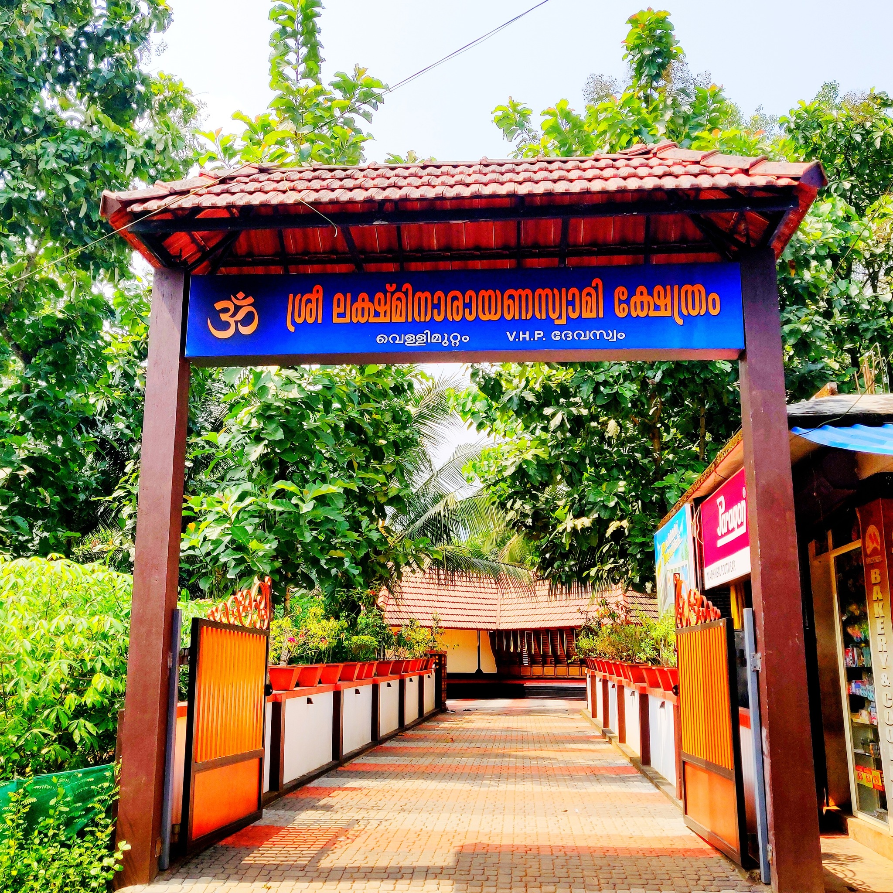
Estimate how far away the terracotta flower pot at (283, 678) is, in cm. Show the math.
Edge pixels: (269, 667), (302, 667)
Real size ≈ 34.5 cm
Size in the image = 302 − 269 = 33 px
Focal length ≈ 840 px
Distance = focal length × real size / size in the image = 840 × 34.5 / 33 = 878.2 cm
